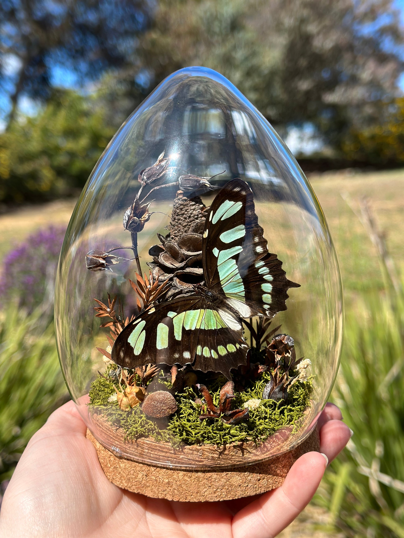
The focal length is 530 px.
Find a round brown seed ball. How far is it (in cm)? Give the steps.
Location: (159, 404)
Edges: (141, 407), (176, 402)
Size in the image = √((176 − 141)² + (407 − 402)²) = 35 px
Physical size ≈ 1.3 cm
Distance = focal length × physical size / size in the image = 530 × 1.3 / 35 = 19.7 cm
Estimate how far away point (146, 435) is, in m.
0.21
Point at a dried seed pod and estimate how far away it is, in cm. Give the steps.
Location: (102, 260)
Edges: (85, 260), (128, 260)
Size in the image = 128 − 85 = 43 px
Physical size ≈ 1.8 cm
Distance = focal length × physical size / size in the image = 530 × 1.8 / 43 = 22.2 cm
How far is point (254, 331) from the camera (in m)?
0.24
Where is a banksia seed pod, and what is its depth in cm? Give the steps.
Location: (181, 247)
Edges: (171, 298), (191, 198)
Size in the image = √((191 − 171)² + (298 − 198)²) = 102 px
Physical size ≈ 4.2 cm
Distance = focal length × physical size / size in the image = 530 × 4.2 / 102 = 21.8 cm
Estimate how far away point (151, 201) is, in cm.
21.9
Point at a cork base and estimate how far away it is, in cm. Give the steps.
Location: (198, 482)
Edges: (108, 477), (318, 450)
Size in the image = √((318 − 108)² + (477 − 450)²) = 212 px
Physical size ≈ 8.5 cm
Distance = focal length × physical size / size in the image = 530 × 8.5 / 212 = 21.2 cm
